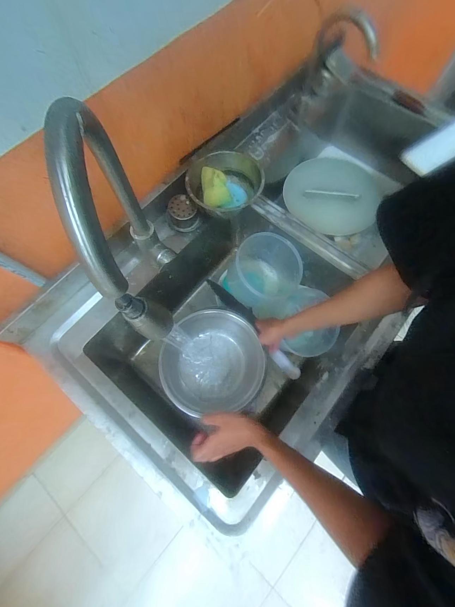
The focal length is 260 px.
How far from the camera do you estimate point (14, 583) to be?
92.5 cm

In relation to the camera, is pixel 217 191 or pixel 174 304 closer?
pixel 217 191

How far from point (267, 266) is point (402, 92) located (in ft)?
2.01

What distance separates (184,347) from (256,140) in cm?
57.1

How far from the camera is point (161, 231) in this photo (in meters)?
0.62

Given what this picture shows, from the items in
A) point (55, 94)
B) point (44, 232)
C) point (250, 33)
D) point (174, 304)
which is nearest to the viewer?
point (55, 94)

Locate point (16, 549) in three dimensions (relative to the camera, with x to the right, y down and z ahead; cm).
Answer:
(-76.1, 88.5, 94.6)

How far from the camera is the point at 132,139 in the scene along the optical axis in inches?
19.33

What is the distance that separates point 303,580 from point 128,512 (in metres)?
0.72

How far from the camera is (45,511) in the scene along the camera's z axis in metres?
1.01

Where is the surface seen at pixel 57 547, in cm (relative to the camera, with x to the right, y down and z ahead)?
(-63.3, 90.8, 98.0)

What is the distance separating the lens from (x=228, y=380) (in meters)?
0.63

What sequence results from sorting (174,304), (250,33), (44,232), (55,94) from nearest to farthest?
(55,94), (44,232), (250,33), (174,304)

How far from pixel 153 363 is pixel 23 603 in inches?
40.21

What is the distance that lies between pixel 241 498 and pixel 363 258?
0.73m

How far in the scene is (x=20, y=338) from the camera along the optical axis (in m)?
0.52

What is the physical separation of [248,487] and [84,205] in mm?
493

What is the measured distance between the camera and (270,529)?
42.23 inches

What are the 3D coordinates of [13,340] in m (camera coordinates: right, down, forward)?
(-0.416, 0.072, 0.512)

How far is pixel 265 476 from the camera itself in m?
0.46

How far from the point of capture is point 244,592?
101.0cm

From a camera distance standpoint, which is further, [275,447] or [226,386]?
[226,386]

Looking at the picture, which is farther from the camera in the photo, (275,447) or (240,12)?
(240,12)
